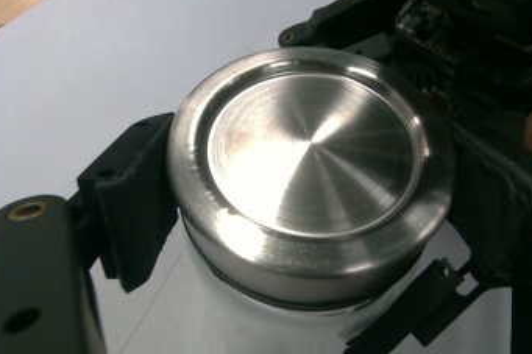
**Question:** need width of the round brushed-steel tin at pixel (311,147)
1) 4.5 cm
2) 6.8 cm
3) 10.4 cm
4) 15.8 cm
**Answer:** 2

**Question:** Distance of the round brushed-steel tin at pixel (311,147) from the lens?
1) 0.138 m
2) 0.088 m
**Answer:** 2

